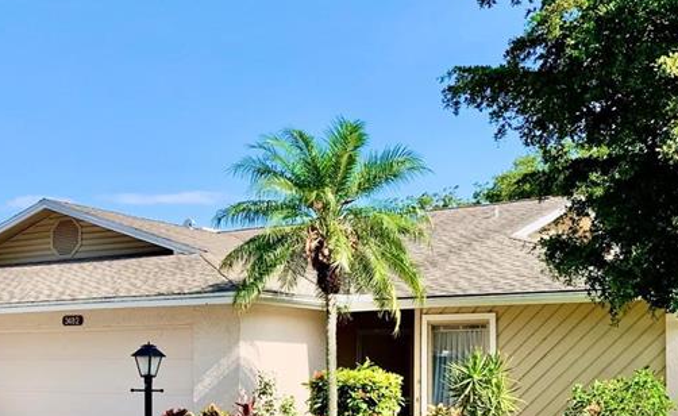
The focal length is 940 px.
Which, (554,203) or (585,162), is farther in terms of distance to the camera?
(554,203)

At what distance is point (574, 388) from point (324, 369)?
14.6ft

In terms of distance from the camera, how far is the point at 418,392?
15.2 m

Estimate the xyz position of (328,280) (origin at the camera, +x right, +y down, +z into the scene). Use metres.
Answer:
(-0.15, 1.01, 13.09)

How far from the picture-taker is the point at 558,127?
341 inches

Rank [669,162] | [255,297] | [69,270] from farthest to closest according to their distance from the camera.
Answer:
[69,270] → [255,297] → [669,162]

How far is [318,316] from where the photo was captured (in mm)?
16304

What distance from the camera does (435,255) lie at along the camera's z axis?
1738 centimetres

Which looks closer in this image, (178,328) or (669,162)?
(669,162)

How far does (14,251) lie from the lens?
19306mm

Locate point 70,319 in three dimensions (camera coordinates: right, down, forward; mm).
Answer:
(-4679, 1949, 15893)

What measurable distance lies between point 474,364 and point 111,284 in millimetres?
6145

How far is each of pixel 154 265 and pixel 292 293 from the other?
3.06 m

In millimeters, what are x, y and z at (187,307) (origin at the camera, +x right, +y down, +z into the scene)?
(-2403, 1575, 14647)

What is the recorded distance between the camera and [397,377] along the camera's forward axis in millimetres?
13611

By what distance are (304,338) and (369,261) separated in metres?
3.38

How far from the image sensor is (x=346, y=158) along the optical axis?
42.7 ft

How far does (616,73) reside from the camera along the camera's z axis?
305 inches

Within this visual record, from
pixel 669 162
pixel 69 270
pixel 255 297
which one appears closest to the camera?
pixel 669 162

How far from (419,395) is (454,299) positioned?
1706 mm

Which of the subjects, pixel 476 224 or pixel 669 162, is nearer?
pixel 669 162

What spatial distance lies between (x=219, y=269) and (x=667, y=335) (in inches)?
266

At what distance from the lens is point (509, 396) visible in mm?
14166
